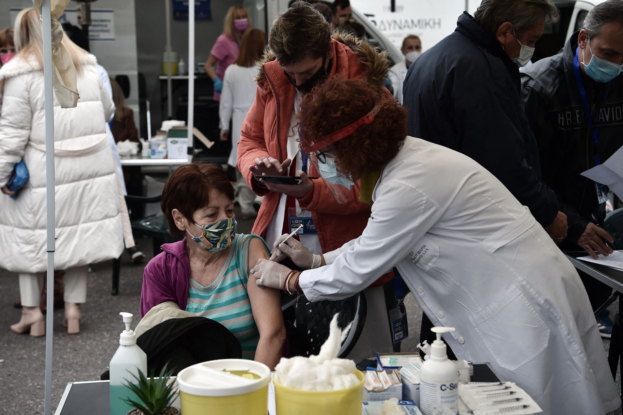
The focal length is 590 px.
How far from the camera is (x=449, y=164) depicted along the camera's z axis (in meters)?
1.60

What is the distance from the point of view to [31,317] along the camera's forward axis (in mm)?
3832

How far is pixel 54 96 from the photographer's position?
3742 mm

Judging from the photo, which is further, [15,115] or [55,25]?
[15,115]

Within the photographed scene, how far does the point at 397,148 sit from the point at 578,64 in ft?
4.34

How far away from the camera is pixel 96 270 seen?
207 inches

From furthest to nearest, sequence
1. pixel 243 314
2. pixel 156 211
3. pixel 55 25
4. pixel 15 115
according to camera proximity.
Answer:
pixel 156 211, pixel 15 115, pixel 55 25, pixel 243 314

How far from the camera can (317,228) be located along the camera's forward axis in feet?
7.34

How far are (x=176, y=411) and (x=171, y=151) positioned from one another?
4170 millimetres

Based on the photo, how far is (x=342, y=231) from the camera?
2.24 metres

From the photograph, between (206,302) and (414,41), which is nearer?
(206,302)

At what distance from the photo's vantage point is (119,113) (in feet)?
18.8

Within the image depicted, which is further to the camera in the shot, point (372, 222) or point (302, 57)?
point (302, 57)

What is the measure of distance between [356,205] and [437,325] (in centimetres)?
59

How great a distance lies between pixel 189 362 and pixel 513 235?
96cm

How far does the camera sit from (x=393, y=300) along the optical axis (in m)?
2.23

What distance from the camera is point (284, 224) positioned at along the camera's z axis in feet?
7.61

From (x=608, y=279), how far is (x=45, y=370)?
278 centimetres

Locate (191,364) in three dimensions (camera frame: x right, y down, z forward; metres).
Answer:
(-0.33, 0.44, 1.65)

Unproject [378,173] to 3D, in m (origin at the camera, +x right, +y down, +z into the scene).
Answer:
(0.19, -0.10, 1.68)

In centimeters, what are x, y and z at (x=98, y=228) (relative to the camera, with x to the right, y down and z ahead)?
(-141, 14, 390)

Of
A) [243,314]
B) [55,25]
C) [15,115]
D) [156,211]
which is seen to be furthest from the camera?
[156,211]

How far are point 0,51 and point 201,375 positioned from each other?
4.21m
